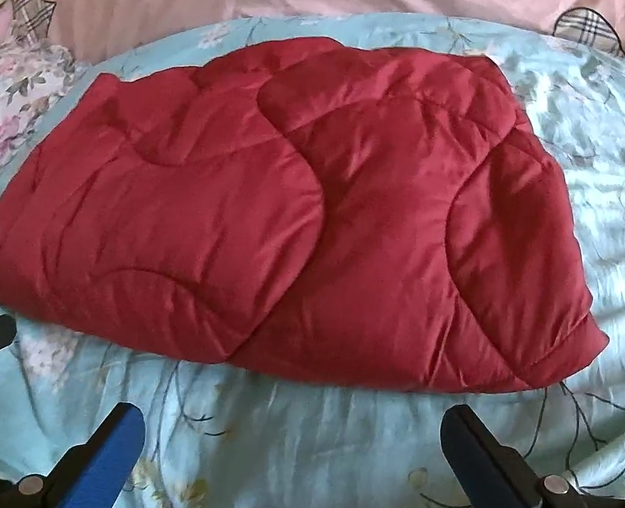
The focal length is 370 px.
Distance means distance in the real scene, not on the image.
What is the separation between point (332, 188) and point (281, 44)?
0.672 ft

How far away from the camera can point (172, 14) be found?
56.1cm

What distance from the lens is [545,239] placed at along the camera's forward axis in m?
0.16

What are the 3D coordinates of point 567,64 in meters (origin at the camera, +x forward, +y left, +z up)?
(0.432, -0.406, 0.315)

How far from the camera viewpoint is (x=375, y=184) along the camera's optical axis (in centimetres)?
19.1

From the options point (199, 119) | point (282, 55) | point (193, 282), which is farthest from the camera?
point (282, 55)

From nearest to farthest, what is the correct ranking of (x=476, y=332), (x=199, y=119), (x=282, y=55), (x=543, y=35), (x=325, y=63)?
(x=476, y=332) < (x=199, y=119) < (x=325, y=63) < (x=282, y=55) < (x=543, y=35)

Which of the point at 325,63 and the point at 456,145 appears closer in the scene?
the point at 456,145

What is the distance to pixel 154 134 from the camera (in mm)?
257

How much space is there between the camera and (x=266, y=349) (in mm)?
182

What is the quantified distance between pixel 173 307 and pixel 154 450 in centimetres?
11.6

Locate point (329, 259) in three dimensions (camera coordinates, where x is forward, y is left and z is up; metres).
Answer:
(0.175, -0.008, -0.003)

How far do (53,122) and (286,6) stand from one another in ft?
1.57

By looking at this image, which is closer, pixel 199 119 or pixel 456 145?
pixel 456 145

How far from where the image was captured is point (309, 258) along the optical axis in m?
0.18

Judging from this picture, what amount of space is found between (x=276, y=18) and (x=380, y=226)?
0.57 m

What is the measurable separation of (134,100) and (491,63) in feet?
1.11

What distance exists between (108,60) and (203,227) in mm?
700

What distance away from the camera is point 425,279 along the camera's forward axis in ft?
0.53

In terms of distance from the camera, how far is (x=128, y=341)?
218 millimetres

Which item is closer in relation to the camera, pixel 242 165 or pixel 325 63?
pixel 242 165

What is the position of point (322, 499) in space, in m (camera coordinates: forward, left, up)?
(0.167, -0.007, -0.130)

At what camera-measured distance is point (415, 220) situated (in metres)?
0.18
